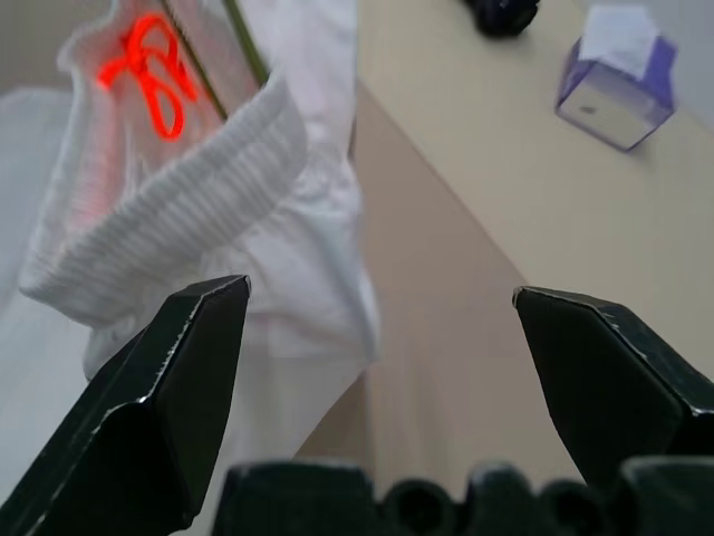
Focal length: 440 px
**Question:** Please tell me the depth of the point at <97, 391> as seen from the camera. Give it in millimeters.
**Answer:** 59

**Question:** Where along the depth axis is the point at <542, 326>, counting from the camera (millimeters)?
**Answer:** 91

**Question:** Calculate the distance from the point at <599, 386> to the point at <634, 338>. Give it in millimeters.
**Answer:** 10

**Question:** Estimate depth: the point at <526, 324>. Give it in millimeters.
**Answer:** 99

**Question:** what is distance of the point at <566, 298> to the camera
Give it in millimeters.
**Answer:** 83

